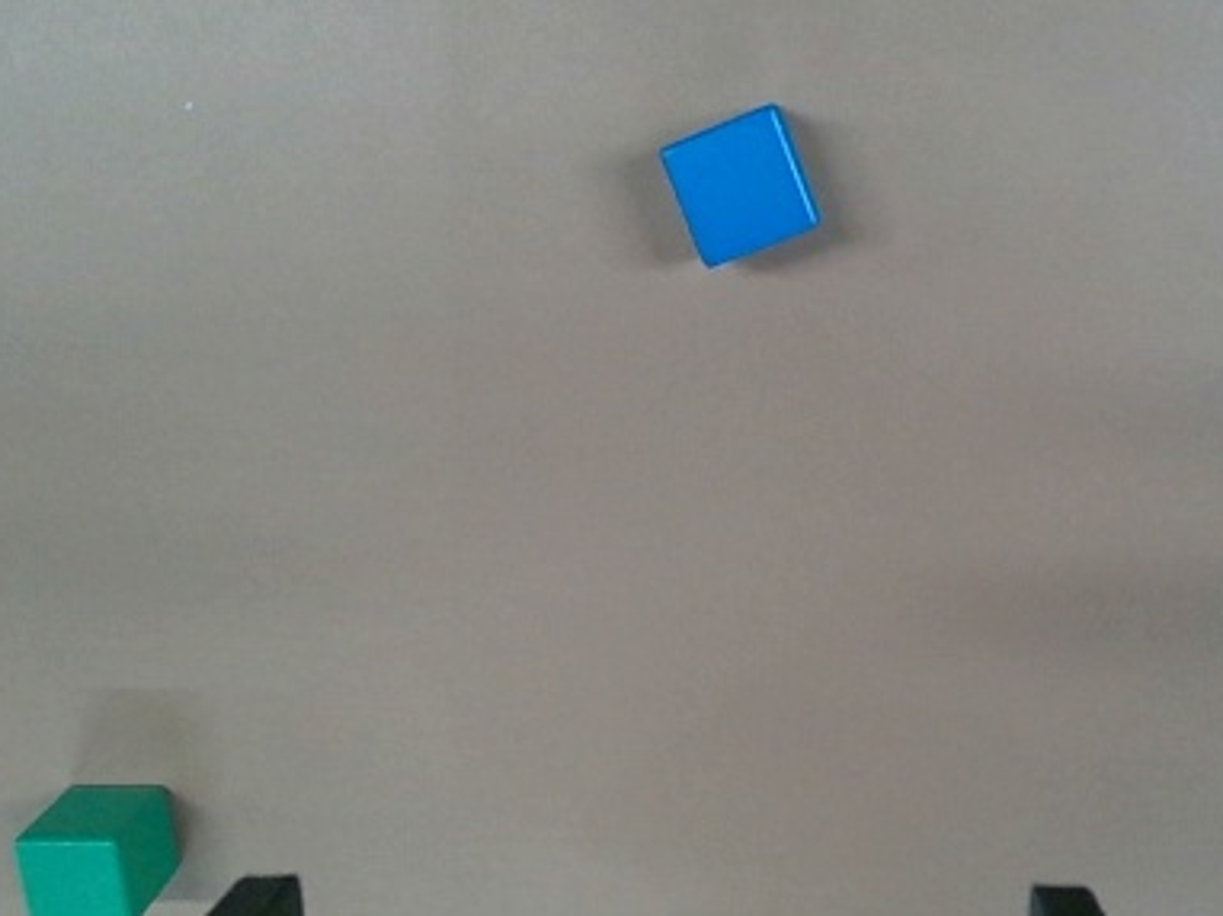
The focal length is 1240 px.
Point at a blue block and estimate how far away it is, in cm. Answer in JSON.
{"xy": [741, 187], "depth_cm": 48.1}
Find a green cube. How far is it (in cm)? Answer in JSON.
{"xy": [100, 853], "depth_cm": 56.8}
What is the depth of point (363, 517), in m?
0.570
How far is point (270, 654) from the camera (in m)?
0.590
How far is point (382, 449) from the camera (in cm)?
56.1
